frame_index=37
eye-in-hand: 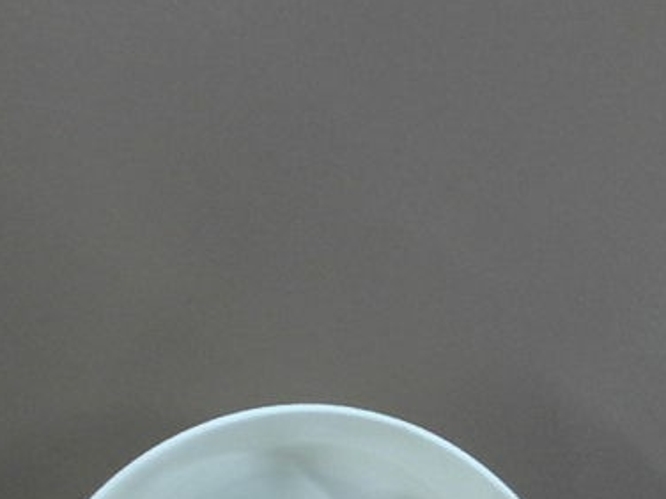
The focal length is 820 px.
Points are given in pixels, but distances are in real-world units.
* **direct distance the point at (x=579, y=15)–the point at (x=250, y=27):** 9.5 cm.
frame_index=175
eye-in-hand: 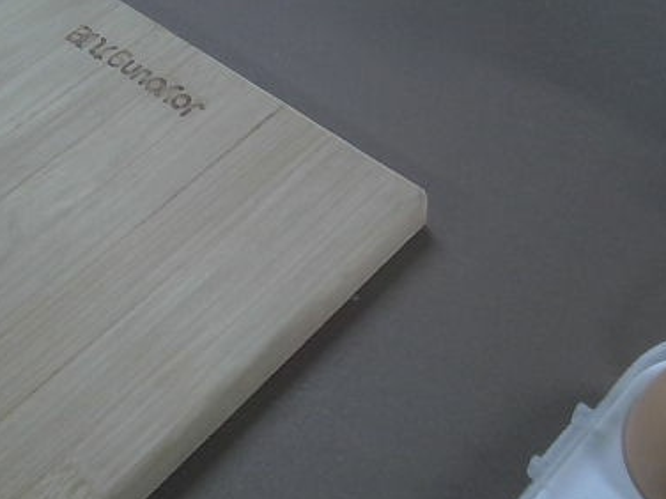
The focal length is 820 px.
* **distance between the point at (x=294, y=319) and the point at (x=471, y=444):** 6.3 cm.
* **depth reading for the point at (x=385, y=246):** 26.6 cm.
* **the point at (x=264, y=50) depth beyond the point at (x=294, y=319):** 9.6 cm.
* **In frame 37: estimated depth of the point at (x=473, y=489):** 17.4 cm.
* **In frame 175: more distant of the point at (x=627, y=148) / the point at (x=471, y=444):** The point at (x=627, y=148).
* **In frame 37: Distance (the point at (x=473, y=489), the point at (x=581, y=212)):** 9.4 cm.
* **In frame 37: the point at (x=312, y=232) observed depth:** 22.0 cm.
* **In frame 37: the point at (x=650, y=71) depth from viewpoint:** 24.5 cm.
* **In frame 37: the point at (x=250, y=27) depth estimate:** 22.8 cm.
